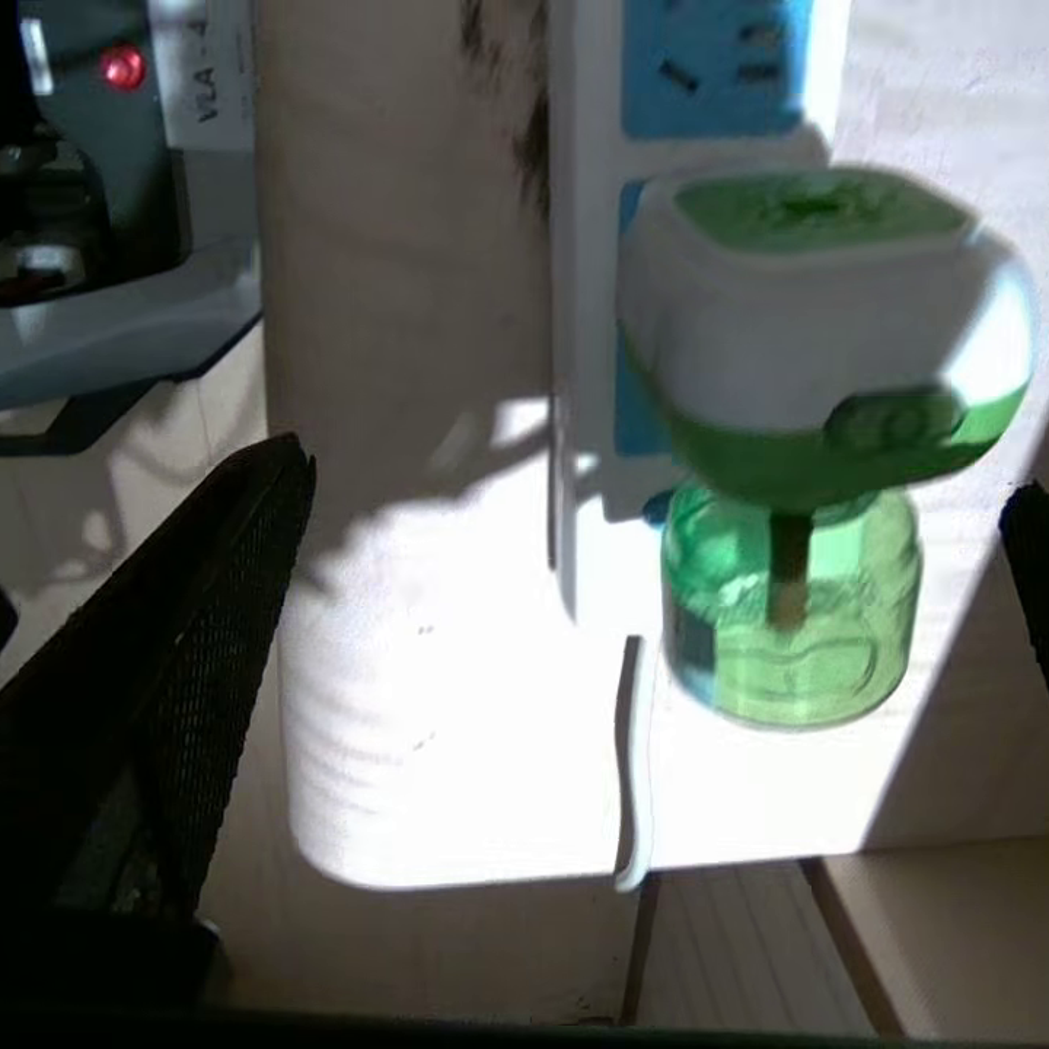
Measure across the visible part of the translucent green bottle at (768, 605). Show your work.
Physical size ≈ 4.1 cm
Endpoints: (666, 603), (914, 610)
Size in the image = sqrt((914 - 666)^2 + (610 - 603)^2) = 248 px
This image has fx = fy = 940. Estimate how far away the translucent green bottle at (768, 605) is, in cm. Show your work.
Distance = focal length * physical size / size in the image = 940 * 4.1 / 248 = 15.5 cm
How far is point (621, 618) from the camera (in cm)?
24.1
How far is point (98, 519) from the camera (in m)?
1.06
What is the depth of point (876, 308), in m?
0.12
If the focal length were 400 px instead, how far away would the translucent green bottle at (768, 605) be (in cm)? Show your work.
Distance = focal length * physical size / size in the image = 400 * 4.1 / 248 = 6.6 cm
